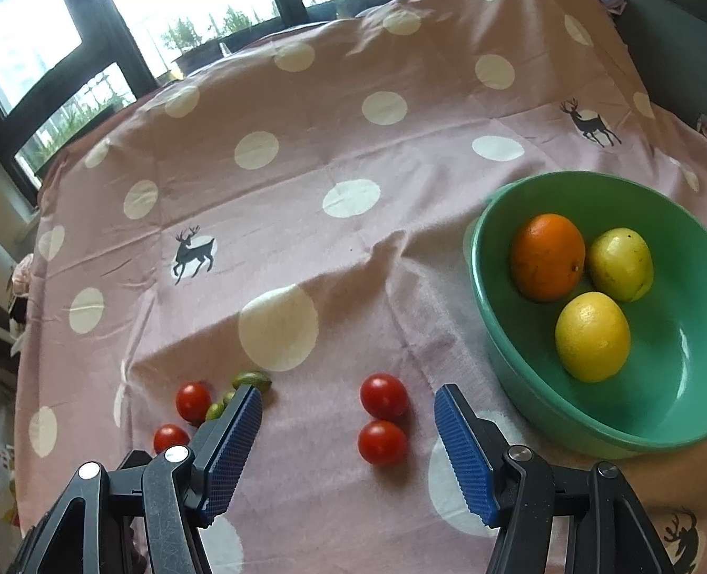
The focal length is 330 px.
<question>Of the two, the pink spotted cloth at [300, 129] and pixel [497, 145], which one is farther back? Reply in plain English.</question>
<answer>The pink spotted cloth at [300, 129], I'd say.</answer>
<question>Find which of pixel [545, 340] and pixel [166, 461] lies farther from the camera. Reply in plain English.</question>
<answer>That's pixel [545, 340].</answer>
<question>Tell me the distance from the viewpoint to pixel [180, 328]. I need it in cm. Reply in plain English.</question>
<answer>Around 26.7 centimeters.</answer>
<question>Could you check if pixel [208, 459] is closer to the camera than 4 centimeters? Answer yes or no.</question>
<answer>No</answer>
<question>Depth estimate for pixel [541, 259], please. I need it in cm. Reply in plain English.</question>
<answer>18.5 centimeters, roughly.</answer>
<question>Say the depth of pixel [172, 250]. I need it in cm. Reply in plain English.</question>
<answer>Looks like 37.0 centimeters.</answer>
